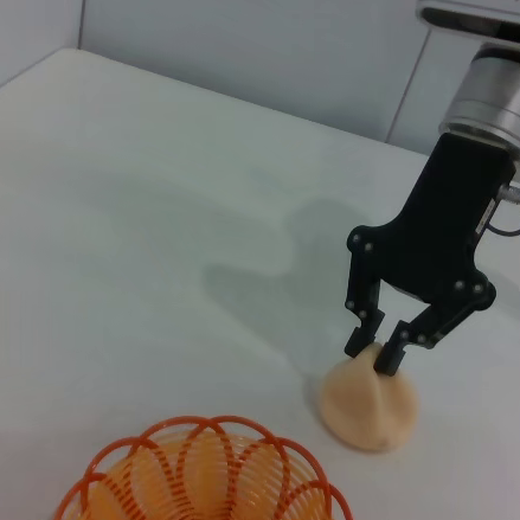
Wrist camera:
### What's the z-distance of the small pale peach pastry at (x=370, y=403) from the camera, in inches? Roughly is fine.
17 inches

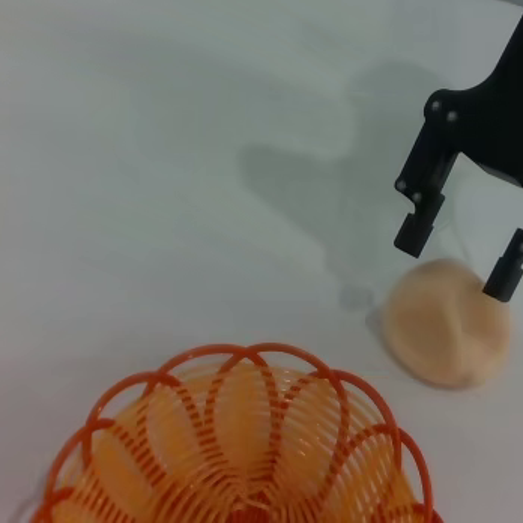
### What's the z-distance of the basket at (x=241, y=450) from the camera, in inches? Roughly is fine.
15 inches

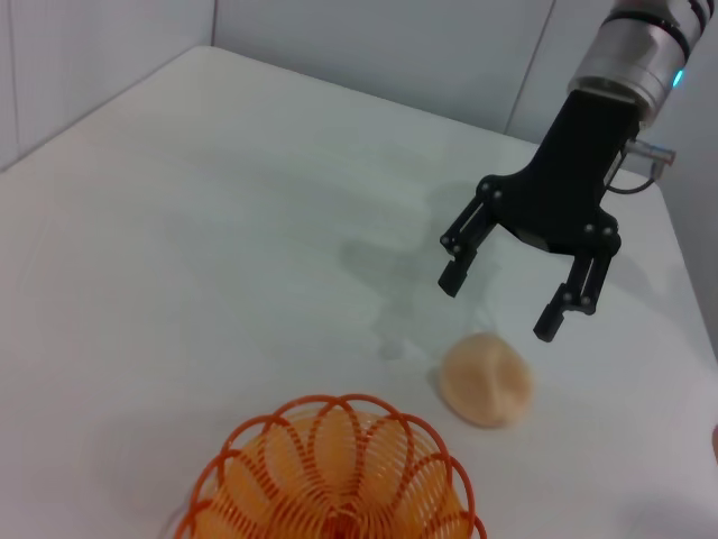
### What's the z-distance of the basket at (x=338, y=460) from the camera, in inches? Roughly is fine.
15 inches

